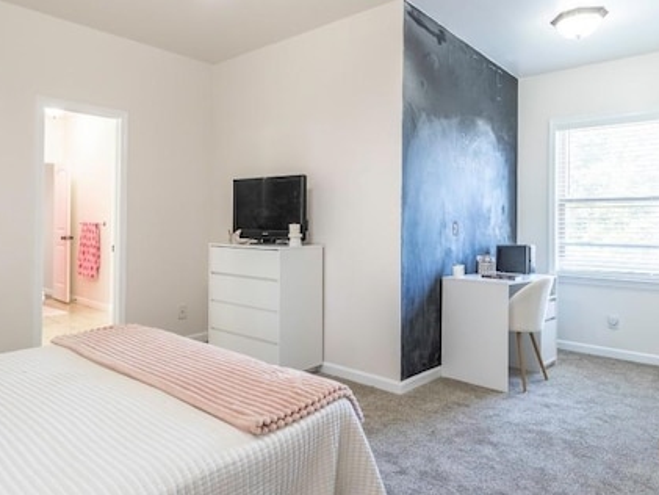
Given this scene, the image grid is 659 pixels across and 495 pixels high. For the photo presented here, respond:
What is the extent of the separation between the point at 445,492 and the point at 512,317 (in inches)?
66.5

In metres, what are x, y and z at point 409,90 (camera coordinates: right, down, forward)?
(0.54, -1.10, 3.21)

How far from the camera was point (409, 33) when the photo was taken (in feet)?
10.4

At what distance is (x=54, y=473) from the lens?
1.01 m

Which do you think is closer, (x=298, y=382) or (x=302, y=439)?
(x=302, y=439)

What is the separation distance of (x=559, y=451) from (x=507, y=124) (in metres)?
3.12

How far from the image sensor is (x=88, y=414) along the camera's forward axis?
1.33m

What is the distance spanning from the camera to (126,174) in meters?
3.73

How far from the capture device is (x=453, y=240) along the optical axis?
12.6ft

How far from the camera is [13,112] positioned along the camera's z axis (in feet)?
9.92

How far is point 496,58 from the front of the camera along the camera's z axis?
167 inches

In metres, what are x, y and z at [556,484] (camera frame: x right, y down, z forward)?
(1.00, 1.05, 2.24)

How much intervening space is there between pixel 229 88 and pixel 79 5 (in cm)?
148

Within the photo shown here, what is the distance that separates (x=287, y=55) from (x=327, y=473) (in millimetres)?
3285

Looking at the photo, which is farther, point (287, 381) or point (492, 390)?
point (492, 390)

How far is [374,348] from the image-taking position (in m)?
3.39

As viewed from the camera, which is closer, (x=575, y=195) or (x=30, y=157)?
(x=30, y=157)

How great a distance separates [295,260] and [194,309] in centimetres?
147

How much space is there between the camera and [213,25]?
3414 millimetres

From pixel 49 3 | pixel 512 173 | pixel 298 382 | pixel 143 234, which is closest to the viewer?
pixel 298 382

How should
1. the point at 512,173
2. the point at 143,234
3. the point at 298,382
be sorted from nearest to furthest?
the point at 298,382 < the point at 143,234 < the point at 512,173

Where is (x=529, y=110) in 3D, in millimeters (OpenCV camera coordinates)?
(1986, -1387, 4744)

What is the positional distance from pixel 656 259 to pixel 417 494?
3331 millimetres
